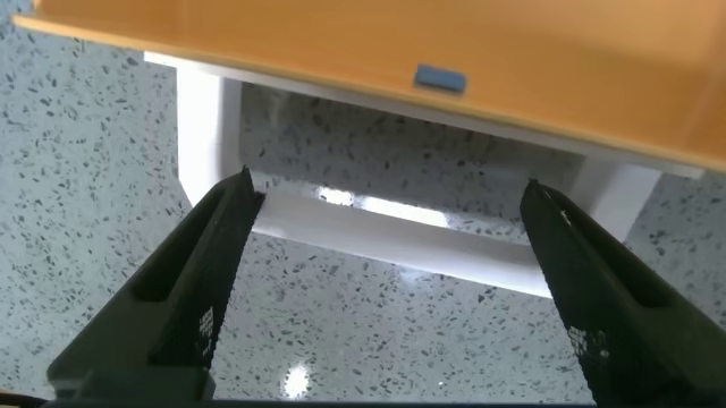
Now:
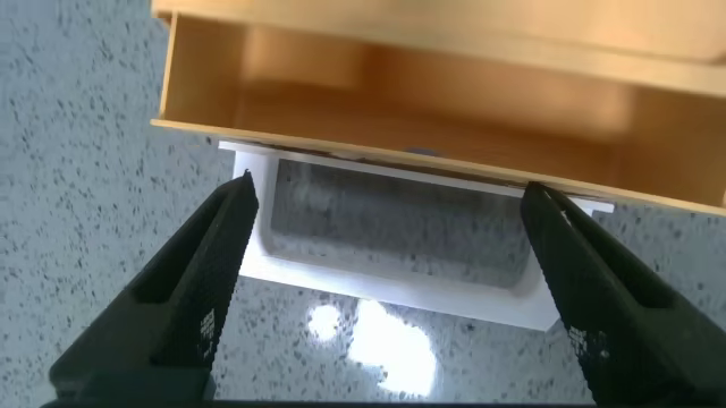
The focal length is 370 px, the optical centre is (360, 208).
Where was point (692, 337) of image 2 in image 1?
on the gripper
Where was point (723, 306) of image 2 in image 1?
out of view
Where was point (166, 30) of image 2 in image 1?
out of view
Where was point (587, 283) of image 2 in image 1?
on the gripper
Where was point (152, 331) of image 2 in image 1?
on the gripper
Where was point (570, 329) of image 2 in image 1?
on the gripper
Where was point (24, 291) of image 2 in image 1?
out of view
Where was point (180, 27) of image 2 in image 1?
out of view
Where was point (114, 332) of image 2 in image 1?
on the gripper
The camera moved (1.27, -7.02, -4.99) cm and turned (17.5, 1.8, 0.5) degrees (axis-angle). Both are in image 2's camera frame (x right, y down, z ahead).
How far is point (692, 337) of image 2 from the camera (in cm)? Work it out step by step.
Match in image 1: it moves with the camera, so can't triangulate
Depth ≈ 6.9 cm
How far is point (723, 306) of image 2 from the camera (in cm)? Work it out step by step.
Match in image 1: out of view, so can't triangulate
Depth ≈ 18.4 cm
